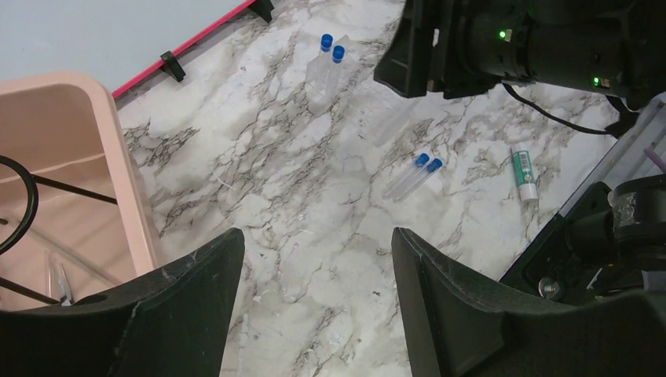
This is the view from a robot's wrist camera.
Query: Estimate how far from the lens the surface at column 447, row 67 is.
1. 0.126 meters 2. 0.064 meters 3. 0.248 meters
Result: 3. 0.248 meters
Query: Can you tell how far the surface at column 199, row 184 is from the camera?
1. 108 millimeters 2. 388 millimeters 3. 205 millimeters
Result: 2. 388 millimeters
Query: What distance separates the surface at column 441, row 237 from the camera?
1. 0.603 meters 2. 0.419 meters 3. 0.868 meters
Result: 2. 0.419 meters
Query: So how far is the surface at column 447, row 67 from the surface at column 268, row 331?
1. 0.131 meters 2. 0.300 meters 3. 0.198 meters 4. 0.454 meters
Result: 2. 0.300 meters
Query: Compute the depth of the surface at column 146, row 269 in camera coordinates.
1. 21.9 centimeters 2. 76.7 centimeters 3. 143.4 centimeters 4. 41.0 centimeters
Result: 1. 21.9 centimeters
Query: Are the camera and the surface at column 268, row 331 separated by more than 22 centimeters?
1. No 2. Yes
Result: 2. Yes
